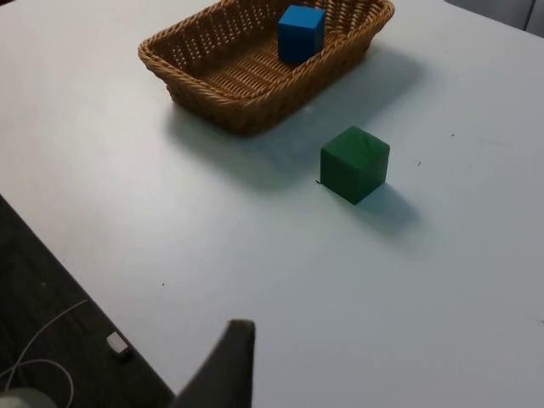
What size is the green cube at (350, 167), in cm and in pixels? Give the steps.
True span ≈ 6.6 cm
Opposite edges: (335, 191), (372, 136)
Span in the image = √((372 − 335)² + (191 − 136)²) = 66 px
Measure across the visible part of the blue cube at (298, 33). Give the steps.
True span ≈ 6.0 cm
Opposite edges: (278, 33), (323, 35)
Span in the image = √((323 − 278)² + (35 − 33)²) = 45 px
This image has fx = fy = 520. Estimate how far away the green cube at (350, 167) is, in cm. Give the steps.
Depth = focal length × true span / span in the image = 520 × 6.6 / 66 = 52.0 cm
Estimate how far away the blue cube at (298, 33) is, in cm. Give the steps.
Depth = focal length × true span / span in the image = 520 × 6.0 / 45 = 69.3 cm
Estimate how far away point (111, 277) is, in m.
0.477
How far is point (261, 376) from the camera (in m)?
0.408
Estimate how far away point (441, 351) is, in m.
0.417
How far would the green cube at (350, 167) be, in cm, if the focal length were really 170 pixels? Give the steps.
Depth = focal length × true span / span in the image = 170 × 6.6 / 66 = 17.0 cm
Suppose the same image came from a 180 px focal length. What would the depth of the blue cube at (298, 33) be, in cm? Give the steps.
Depth = focal length × true span / span in the image = 180 × 6.0 / 45 = 24.0 cm
